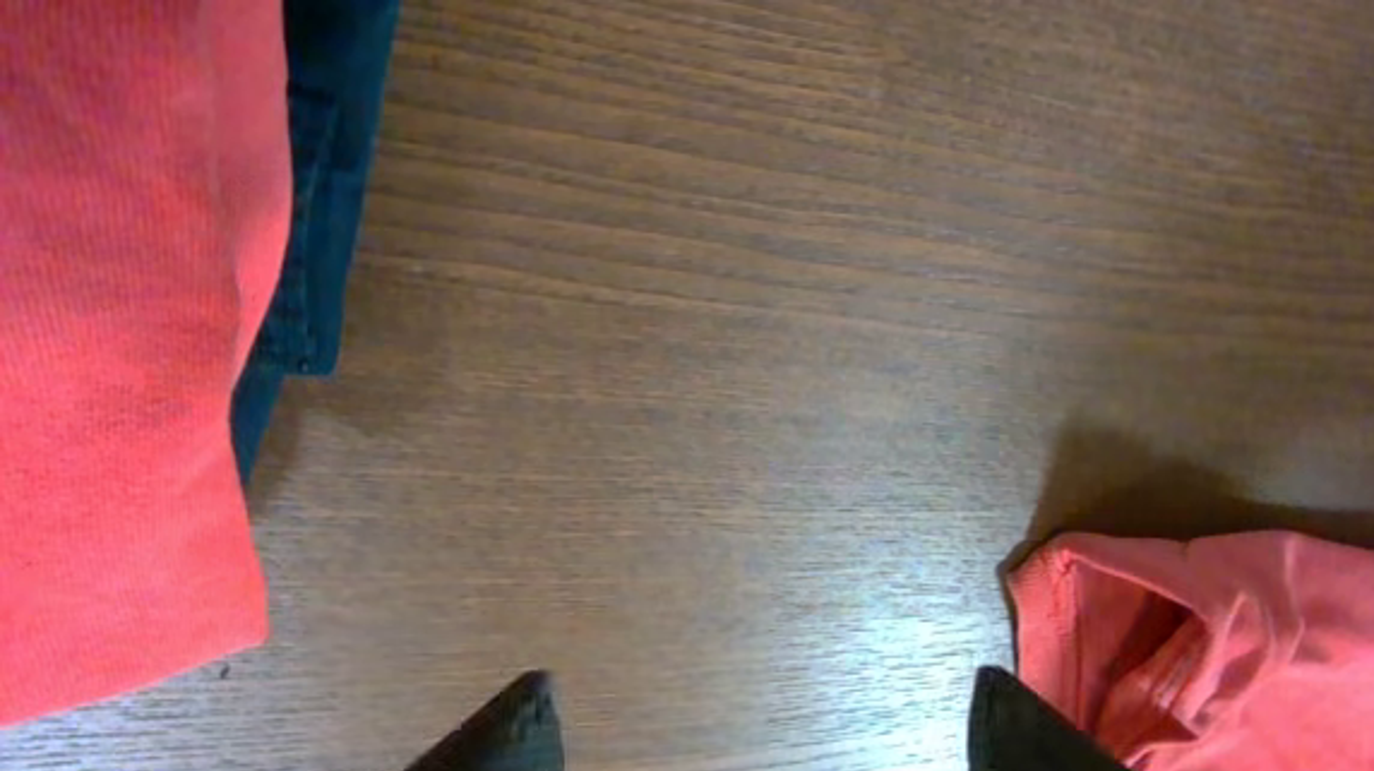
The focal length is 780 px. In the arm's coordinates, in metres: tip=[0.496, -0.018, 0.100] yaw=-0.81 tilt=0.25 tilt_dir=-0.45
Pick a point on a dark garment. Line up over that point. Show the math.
Dark garment: at (323, 87)
Spot straight below the gripper: (662, 415)
Gap right in the image ~ -0.058 m
Gap up in the image ~ 0.073 m
Image right, in the arm's axes = (cos(yaw), sin(yaw)) = (cos(-0.81), sin(-0.81)) = (0.689, -0.724)
Image up, in the arm's axes = (-sin(yaw), cos(yaw)) = (0.724, 0.689)
Move = gap right * image right + gap up * image up = -0.058 * (0.689, -0.724) + 0.073 * (0.724, 0.689) = (0.013, 0.092) m
Goal = tip + move = (0.496, -0.018) + (0.013, 0.092) = (0.509, 0.074) m
Length of the move = sqrt(0.013**2 + 0.092**2) = 0.093 m
Lined up before moving (within 0.02 m)? 0.093 >= 0.02, so no
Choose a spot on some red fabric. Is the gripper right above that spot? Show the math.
Red fabric: at (147, 181)
Spot straight below the gripper: (662, 415)
Gap right in the image ~ -0.064 m
Gap up in the image ~ 0.060 m
Image right, in the arm's axes = (cos(yaw), sin(yaw)) = (cos(-0.81), sin(-0.81)) = (0.689, -0.724)
Image up, in the arm's axes = (-sin(yaw), cos(yaw)) = (0.724, 0.689)
Move = gap right * image right + gap up * image up = -0.064 * (0.689, -0.724) + 0.060 * (0.724, 0.689) = (-0.001, 0.088) m
Goal = tip + move = (0.496, -0.018) + (-0.001, 0.088) = (0.495, 0.070) m
Length of the move = sqrt((-0.001)**2 + 0.088**2) = 0.088 m
Lined up (within 0.02 m)? 0.088 >= 0.02, so no
